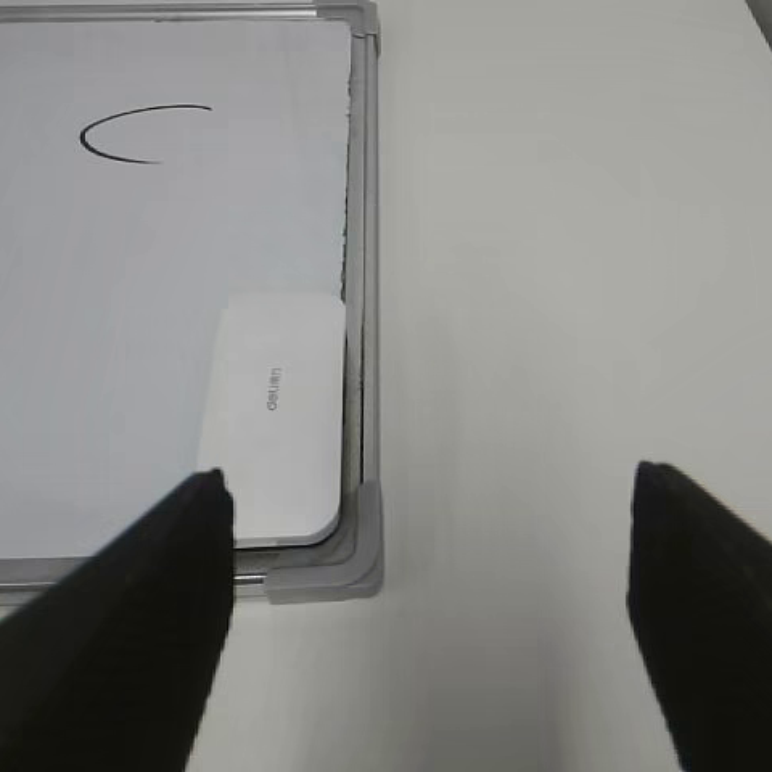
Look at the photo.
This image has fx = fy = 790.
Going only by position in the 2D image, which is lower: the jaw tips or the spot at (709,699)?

The spot at (709,699)

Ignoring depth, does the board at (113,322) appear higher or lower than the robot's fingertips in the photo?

Higher

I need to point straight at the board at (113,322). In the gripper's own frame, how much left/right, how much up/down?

16.1 centimeters to the left, 8.3 centimeters down

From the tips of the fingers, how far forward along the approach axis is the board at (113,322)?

Approximately 29.1 centimeters

